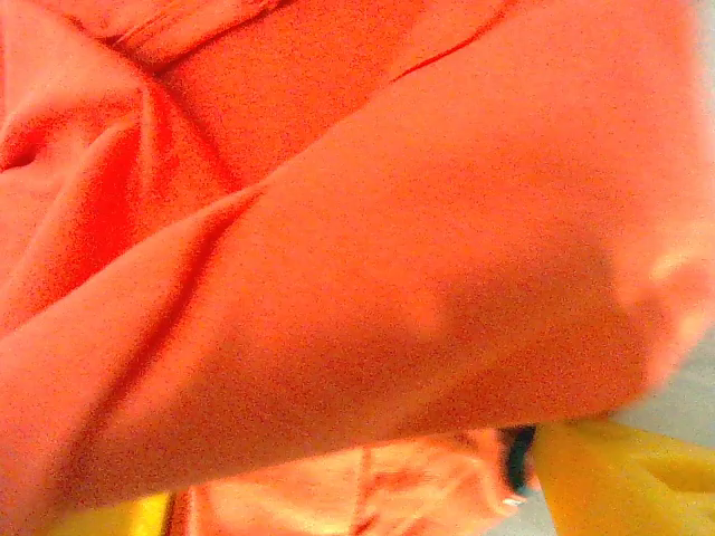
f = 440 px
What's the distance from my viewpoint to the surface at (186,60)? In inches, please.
5.4
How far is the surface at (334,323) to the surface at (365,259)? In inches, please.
0.5
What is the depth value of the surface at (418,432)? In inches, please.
3.2
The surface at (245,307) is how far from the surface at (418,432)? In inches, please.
1.5
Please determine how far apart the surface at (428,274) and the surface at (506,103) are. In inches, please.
1.5
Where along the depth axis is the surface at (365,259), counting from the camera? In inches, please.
2.9
